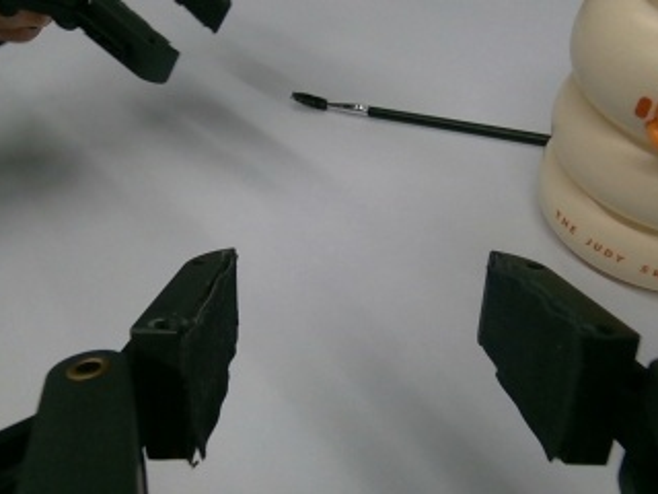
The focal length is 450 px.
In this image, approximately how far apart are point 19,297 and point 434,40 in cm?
31.7

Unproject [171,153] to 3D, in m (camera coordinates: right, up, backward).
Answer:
(-0.107, 0.064, -0.300)

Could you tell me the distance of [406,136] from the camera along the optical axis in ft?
0.869

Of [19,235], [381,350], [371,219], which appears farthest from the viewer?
[19,235]

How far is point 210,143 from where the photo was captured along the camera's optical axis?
29.9 centimetres

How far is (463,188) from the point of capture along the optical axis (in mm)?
232

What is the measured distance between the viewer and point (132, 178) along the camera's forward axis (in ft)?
0.961

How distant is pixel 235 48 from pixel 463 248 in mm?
276

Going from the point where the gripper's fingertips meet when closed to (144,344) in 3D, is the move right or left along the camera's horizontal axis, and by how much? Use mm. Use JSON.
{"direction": "left", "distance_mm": 33}

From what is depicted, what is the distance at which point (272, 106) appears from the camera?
1.024ft

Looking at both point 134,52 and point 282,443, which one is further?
point 134,52

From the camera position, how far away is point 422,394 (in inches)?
6.76

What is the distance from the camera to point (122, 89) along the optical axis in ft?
1.219

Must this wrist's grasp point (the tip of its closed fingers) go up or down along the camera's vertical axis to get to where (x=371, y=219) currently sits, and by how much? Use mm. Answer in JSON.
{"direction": "up", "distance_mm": 21}

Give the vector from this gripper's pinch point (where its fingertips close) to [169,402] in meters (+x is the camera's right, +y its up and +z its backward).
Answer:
(-0.030, -0.018, 0.044)

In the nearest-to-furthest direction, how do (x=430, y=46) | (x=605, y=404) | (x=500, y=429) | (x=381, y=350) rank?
(x=605, y=404), (x=500, y=429), (x=381, y=350), (x=430, y=46)

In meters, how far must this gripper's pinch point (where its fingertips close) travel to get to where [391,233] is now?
0.114

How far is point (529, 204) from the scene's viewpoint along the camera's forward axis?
0.218 metres

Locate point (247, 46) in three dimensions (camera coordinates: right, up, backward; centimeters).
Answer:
(-6.8, 16.9, -37.3)

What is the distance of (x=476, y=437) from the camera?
15.9 centimetres

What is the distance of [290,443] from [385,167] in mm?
152

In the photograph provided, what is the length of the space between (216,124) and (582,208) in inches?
9.23

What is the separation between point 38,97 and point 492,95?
0.380 meters

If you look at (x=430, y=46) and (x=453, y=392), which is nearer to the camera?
(x=453, y=392)

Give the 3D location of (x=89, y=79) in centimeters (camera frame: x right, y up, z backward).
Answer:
(-21.5, 15.1, -39.3)

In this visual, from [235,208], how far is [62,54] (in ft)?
1.068
